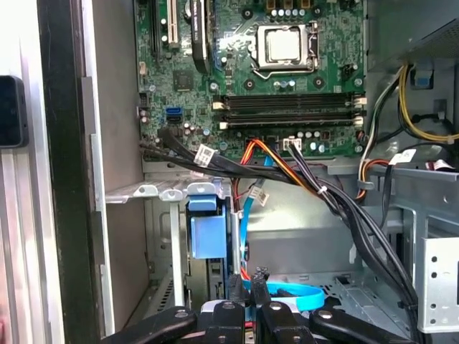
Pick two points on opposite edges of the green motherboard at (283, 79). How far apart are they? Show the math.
Real size ≈ 24.3 cm
Opposite edges: (138, 79), (363, 79)
Size in pixels = 363 - 138 = 225 px
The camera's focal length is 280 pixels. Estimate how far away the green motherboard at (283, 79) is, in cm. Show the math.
Depth = focal length * real size / size in pixels = 280 * 24.3 / 225 = 30.2 cm
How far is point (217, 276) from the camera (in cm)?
18.3
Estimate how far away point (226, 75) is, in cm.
30.4
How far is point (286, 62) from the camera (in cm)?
30.0
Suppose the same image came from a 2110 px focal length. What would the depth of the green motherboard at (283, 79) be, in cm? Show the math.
Depth = focal length * real size / size in pixels = 2110 * 24.3 / 225 = 227.9 cm
